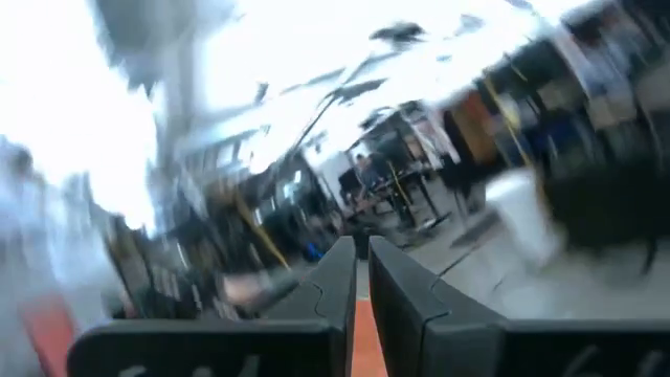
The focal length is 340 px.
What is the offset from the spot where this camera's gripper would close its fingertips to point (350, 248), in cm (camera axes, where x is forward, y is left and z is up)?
(-1.3, 0.6, 0.2)

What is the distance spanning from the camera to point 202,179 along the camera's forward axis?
373.6cm

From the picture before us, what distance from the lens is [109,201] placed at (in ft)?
10.503

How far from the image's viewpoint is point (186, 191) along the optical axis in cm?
361.7

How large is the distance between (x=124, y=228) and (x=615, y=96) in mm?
4243

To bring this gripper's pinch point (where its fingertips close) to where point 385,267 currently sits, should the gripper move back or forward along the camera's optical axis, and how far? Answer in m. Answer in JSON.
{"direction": "back", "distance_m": 0.023}

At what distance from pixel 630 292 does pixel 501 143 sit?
1724 millimetres

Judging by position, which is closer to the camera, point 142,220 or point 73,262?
point 73,262

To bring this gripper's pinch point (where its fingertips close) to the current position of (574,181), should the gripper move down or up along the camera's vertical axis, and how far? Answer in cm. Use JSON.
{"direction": "up", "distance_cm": 7.4}

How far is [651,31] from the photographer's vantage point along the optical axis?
2.215 metres

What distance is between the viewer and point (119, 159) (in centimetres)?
327.0

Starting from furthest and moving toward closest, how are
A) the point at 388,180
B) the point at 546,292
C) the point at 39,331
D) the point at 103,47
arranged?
the point at 388,180 → the point at 103,47 → the point at 39,331 → the point at 546,292

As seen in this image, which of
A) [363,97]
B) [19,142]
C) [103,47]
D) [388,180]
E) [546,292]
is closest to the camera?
[546,292]

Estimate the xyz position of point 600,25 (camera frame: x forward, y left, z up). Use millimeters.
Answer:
(2372, -1895, 1166)

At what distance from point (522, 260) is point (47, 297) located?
12.516 ft

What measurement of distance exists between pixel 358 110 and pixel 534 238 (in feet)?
7.626

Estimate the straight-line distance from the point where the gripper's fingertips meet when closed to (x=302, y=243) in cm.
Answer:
417.9

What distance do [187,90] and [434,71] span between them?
2.546m

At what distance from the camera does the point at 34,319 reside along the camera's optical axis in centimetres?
247.6

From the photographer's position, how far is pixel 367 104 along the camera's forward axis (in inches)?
154.96

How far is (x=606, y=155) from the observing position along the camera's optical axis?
7.234ft

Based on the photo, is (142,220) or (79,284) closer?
(79,284)

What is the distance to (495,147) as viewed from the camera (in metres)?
3.240

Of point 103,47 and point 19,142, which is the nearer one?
point 19,142

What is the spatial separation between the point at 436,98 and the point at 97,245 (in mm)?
3559

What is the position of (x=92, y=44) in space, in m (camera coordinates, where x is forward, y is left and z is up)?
(3.068, 2.193, 1.336)

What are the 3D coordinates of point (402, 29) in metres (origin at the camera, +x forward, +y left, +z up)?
(3.514, -0.729, 1.673)
